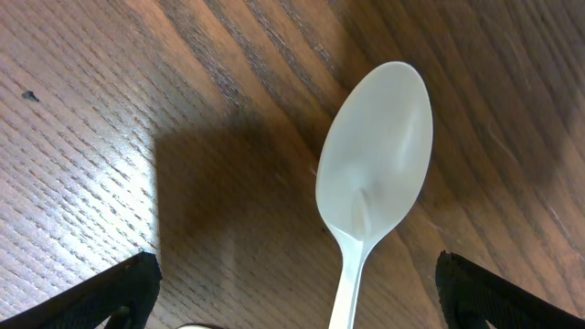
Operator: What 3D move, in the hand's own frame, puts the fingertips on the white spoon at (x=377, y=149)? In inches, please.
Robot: 1.2 right, 1.2 up and 1.0 forward
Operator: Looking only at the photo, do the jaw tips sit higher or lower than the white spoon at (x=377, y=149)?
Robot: lower
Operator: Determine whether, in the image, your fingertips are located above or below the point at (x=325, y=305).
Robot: above
